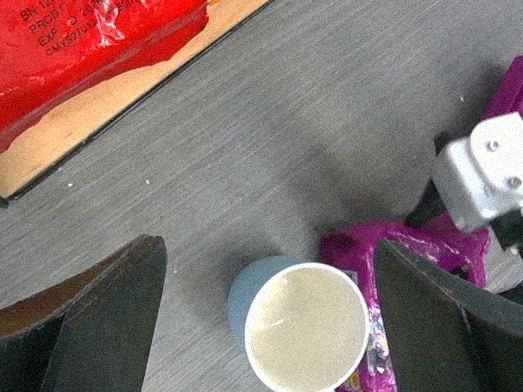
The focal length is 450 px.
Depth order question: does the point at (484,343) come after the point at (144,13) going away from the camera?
No

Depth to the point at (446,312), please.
0.086 metres.

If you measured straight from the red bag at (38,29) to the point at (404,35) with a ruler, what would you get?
Close to 0.361 metres.

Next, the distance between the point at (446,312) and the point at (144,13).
Looks like 0.115 metres.

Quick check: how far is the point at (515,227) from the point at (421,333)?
The distance is about 0.161 metres.

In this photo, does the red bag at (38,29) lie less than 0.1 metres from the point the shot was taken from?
No

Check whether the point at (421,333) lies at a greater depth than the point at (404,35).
No

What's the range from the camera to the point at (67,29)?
Depth: 0.128 metres.

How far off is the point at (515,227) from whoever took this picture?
About 0.229 metres.

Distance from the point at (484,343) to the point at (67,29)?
Best guess: 0.130 metres.

